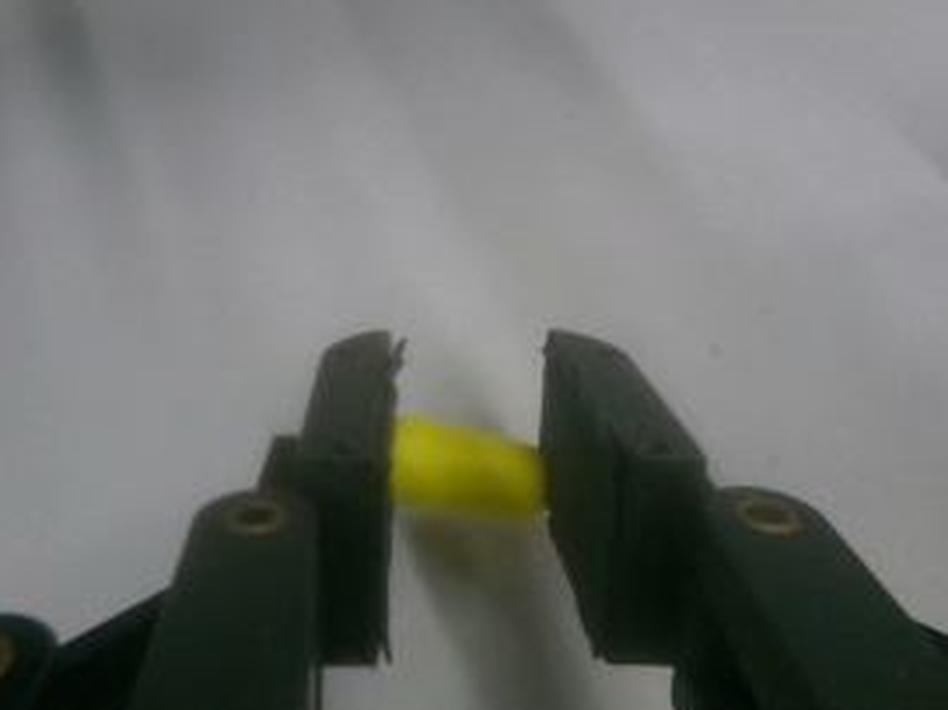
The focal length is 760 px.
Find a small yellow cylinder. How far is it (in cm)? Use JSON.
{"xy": [467, 466], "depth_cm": 8.7}
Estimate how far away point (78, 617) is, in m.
0.114
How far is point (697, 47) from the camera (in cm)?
16.9
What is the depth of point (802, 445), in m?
0.122
